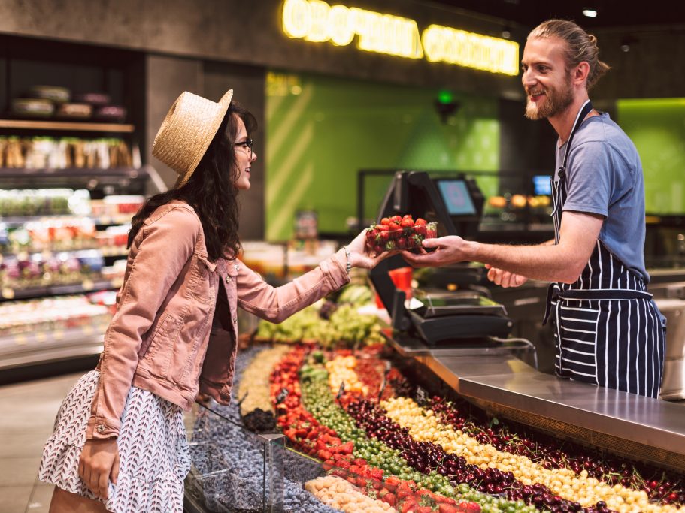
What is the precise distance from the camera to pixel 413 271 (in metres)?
4.77

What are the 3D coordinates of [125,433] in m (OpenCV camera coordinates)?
(-0.57, 0.46, 2.05)

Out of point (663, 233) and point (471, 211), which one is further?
point (663, 233)

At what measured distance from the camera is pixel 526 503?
2.28m

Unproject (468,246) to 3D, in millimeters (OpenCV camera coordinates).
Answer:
(390, -30, 2435)

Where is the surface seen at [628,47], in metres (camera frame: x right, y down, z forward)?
(4.21, -3.08, 11.54)

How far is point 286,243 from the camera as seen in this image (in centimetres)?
782

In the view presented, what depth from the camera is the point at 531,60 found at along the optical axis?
2.50 metres

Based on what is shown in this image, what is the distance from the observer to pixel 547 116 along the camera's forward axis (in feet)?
8.62

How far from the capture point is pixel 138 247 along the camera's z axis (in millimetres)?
2125

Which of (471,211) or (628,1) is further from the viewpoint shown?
(628,1)

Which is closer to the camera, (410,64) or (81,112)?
(81,112)

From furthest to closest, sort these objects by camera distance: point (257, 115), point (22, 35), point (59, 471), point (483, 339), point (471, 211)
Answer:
point (257, 115) > point (22, 35) > point (471, 211) > point (483, 339) > point (59, 471)

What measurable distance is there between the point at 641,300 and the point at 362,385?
5.48 feet

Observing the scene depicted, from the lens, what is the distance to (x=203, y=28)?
8.51 m

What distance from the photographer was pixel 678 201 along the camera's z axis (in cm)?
1345

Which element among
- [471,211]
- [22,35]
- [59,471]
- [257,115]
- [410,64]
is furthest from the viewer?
[410,64]

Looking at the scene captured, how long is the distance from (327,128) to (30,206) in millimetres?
5065

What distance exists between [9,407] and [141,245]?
4.24 m

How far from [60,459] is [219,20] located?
288 inches

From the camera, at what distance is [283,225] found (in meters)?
10.5

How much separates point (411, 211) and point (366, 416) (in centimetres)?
93

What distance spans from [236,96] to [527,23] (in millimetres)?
6359
